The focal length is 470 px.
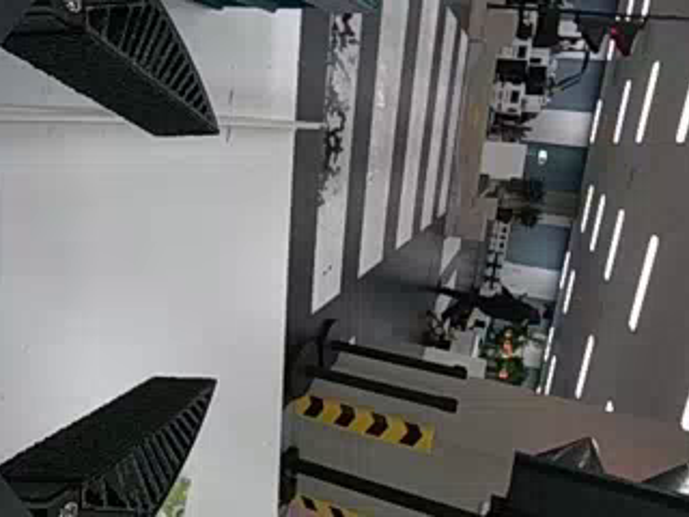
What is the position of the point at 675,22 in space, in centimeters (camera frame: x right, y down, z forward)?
(476.8, -341.6, 628.5)

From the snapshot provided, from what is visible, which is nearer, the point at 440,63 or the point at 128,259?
the point at 128,259

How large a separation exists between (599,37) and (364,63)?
4166 millimetres

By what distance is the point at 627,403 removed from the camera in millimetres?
5362

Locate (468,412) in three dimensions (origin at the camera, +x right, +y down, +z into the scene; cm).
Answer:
(72.9, 90.5, 268.9)

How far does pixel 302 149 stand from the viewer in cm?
223.2

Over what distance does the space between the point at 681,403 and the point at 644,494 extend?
10.273 ft

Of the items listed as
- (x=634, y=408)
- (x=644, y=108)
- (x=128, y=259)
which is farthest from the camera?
(x=644, y=108)

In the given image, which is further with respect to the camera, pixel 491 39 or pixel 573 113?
pixel 573 113

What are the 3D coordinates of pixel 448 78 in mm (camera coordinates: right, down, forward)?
(1139, -1956, 4971)

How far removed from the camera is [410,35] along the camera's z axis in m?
3.464

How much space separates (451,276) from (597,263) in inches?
125.48

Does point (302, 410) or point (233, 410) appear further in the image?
point (302, 410)

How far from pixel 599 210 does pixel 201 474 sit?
1072.6cm

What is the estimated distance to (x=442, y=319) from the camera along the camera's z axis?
7918 millimetres

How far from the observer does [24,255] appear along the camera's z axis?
32.0 centimetres

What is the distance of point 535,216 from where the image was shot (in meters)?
13.308

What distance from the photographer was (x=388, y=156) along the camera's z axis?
351.1 centimetres

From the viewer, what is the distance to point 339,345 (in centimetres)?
297.8

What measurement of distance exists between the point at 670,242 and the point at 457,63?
123.99 inches

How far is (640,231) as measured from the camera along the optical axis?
6.224 m

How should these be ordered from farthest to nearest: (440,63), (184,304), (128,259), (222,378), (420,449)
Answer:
(440,63)
(420,449)
(222,378)
(184,304)
(128,259)

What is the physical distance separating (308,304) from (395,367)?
957mm
